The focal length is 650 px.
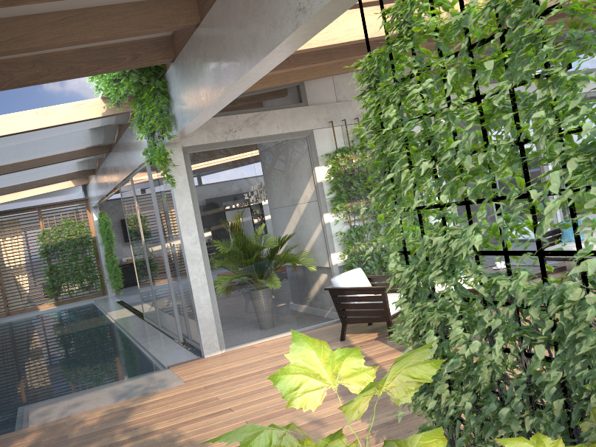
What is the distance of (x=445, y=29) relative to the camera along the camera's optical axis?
272cm

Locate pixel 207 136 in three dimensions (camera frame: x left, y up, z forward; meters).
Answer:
(1.16, 1.11, 8.36)

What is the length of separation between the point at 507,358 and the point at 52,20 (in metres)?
4.47

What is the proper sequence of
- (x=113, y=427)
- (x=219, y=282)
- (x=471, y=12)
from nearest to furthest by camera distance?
(x=471, y=12) < (x=113, y=427) < (x=219, y=282)

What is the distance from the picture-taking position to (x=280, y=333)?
8674 mm

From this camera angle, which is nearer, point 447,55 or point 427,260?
point 447,55

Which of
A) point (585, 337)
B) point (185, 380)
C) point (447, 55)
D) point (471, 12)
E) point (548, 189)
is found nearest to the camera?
point (548, 189)

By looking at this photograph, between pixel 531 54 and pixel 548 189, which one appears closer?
pixel 548 189

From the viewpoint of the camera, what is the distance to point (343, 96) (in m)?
9.13

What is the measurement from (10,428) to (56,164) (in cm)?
808

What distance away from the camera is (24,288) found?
20550 millimetres

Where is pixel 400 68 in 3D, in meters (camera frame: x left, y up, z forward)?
(-0.49, 0.75, 3.14)

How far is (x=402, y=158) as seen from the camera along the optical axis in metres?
3.06

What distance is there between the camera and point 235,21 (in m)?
4.90

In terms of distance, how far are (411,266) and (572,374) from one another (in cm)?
106

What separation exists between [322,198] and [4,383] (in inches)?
209

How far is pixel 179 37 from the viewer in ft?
21.7

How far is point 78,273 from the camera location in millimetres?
20428

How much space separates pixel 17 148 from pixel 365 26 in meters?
9.38

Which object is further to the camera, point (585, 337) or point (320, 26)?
point (320, 26)

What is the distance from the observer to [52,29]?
536 centimetres

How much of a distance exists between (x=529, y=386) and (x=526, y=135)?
1001 millimetres

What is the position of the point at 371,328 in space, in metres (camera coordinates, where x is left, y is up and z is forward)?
(-0.92, -1.30, 8.11)
